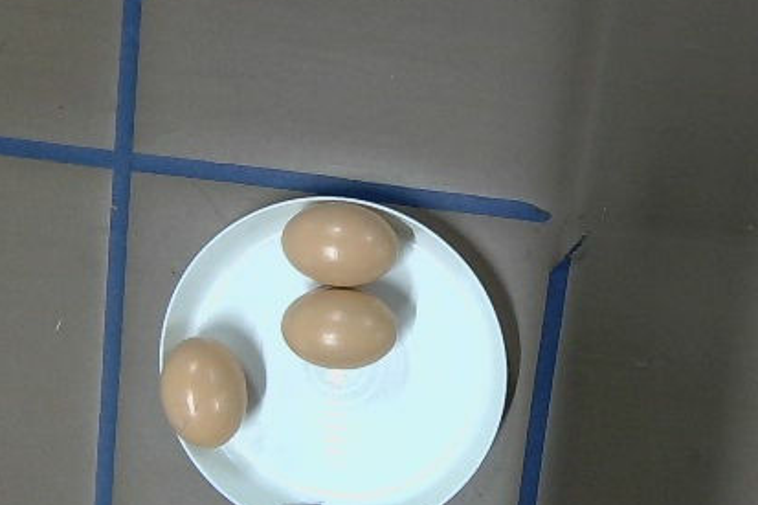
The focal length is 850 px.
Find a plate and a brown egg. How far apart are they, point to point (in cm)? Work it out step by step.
Plate: pixel (377, 443), depth: about 45.4 cm
Brown egg: pixel (340, 243), depth: about 41.0 cm
Offset in the image plane: about 10.7 cm
Depth offset = 45.4 - 41.0 = 4.4 cm
Total distance = sqrt(offset in the image plane^2 + depth offset^2) = sqrt(10.7^2 + 4.4^2) = 11.6 cm
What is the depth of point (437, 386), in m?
0.45
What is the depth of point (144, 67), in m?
0.44
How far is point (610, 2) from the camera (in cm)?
42.1
